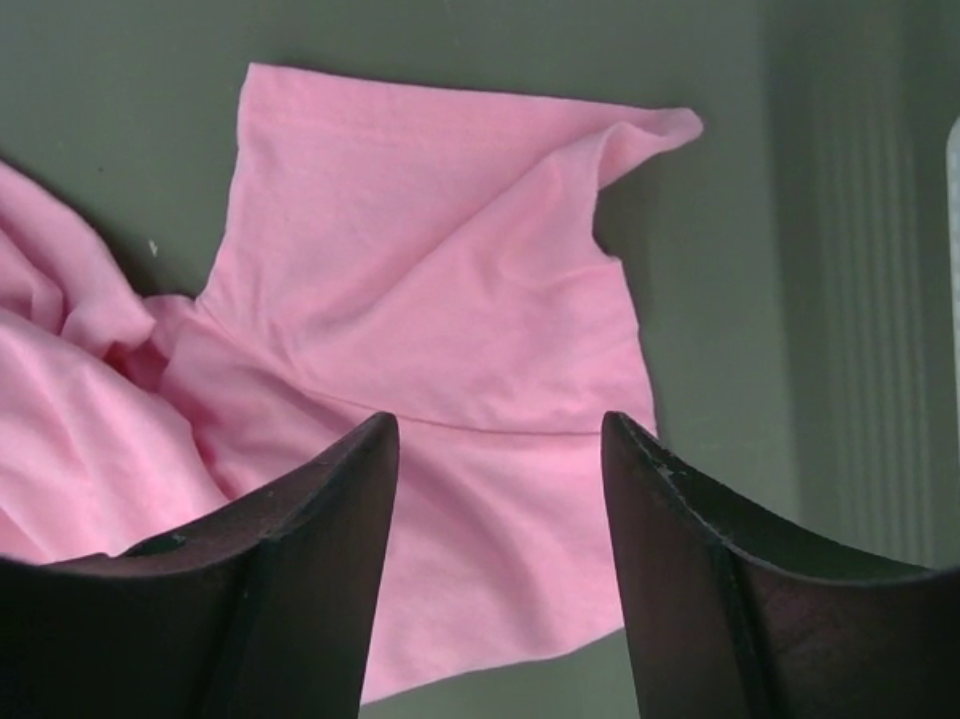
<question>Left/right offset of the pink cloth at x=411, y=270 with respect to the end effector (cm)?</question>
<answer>left: 3.7cm</answer>
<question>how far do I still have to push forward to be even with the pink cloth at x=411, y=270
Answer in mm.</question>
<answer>106mm</answer>
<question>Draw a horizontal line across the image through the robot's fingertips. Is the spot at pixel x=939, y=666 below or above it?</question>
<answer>below</answer>
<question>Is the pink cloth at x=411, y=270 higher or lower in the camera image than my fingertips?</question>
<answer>higher</answer>
